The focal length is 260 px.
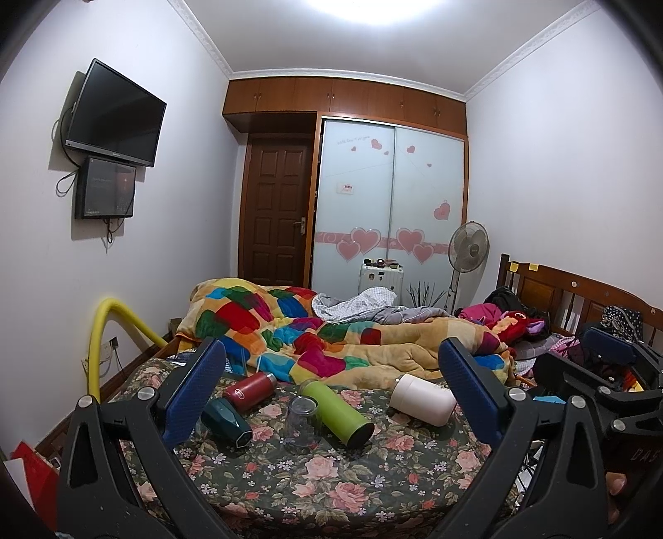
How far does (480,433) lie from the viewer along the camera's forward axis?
64 millimetres

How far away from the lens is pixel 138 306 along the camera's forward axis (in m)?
1.29

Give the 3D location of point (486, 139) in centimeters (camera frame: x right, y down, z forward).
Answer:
(145.0, -120.2, 184.7)

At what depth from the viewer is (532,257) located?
1346 millimetres

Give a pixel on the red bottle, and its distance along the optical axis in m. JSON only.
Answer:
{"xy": [250, 385], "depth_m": 0.484}

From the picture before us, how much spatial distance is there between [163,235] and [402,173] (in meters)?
2.17

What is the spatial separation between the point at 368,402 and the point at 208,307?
0.75 m

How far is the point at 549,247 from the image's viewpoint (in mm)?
1159

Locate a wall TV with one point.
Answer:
[116,114]

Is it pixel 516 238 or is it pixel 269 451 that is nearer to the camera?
pixel 269 451

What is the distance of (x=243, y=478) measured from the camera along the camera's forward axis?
29.6 cm

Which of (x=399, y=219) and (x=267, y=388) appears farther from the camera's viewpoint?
(x=399, y=219)

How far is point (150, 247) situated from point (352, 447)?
1.70m

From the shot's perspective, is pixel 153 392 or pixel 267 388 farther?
pixel 267 388

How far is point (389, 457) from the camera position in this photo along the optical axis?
0.37 metres

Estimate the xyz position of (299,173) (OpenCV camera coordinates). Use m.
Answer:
(-0.390, -1.125, 2.889)

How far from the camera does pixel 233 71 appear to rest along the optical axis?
198.8 cm

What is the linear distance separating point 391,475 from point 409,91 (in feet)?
9.60

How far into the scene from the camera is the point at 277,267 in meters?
3.08
